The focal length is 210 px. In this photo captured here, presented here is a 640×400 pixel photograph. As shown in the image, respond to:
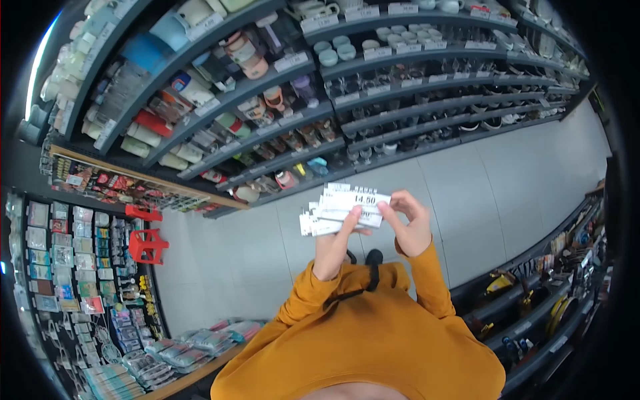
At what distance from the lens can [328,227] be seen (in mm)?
299

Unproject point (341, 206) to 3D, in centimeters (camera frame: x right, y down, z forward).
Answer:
(4.8, 0.3, 29.4)

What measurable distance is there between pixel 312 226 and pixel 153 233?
2870mm

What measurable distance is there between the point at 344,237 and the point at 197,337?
1.379 m

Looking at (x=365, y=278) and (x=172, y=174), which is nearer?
(x=365, y=278)

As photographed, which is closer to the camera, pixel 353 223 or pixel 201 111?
pixel 353 223

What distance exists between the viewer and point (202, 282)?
192.8cm

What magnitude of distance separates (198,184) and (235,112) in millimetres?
780

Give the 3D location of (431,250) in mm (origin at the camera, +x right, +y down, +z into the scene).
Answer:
(196, 73, 277)

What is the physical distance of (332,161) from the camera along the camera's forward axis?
1.416 m

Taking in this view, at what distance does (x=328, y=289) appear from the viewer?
324 mm

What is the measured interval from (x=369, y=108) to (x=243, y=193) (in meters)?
1.026

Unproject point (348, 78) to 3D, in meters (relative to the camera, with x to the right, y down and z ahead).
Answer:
(0.170, -0.530, 0.734)

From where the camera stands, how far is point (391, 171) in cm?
142.7

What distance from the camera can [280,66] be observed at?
0.525 meters

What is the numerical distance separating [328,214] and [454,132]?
148.0cm

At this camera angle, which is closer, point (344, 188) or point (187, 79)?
point (344, 188)

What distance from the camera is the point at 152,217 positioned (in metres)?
2.229

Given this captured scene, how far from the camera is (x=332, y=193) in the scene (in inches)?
11.28

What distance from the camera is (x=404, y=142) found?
122.0 cm

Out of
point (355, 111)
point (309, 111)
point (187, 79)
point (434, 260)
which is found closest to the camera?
point (434, 260)

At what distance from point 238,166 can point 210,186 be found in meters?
0.316

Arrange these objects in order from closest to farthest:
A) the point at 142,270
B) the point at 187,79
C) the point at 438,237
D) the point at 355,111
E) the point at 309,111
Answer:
1. the point at 187,79
2. the point at 309,111
3. the point at 355,111
4. the point at 438,237
5. the point at 142,270
